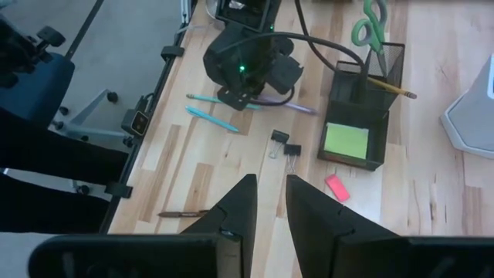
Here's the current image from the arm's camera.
From the camera's viewpoint, should the black binder clips at pixel (288, 148) be moved left or right to close the sideways gap to the green-handled scissors at pixel (373, 22)? Answer: Right.
If you nudge a selection box from the green-handled scissors at pixel (373, 22) to the black binder clips at pixel (288, 148) on this image using arrow keys, do you press right or left? Answer: Left.
